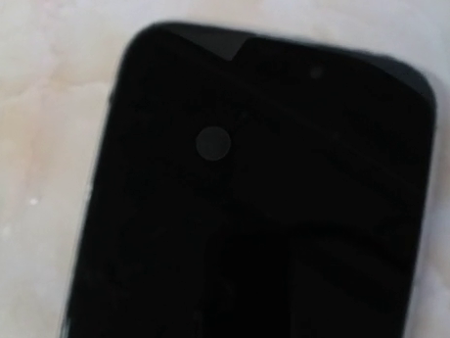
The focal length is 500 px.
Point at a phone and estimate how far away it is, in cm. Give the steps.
Pixel: (238, 304)
Edges: (81, 239), (409, 298)
Span in pixels = sqrt((409 - 81)**2 + (298 - 239)**2) = 333 px
Real span ~ 6.9 cm
Depth = focal length * real span / span in pixels = 500 * 6.9 / 333 = 10.4 cm
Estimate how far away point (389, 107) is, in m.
0.100
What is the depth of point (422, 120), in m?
0.099
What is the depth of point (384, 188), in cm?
9.9
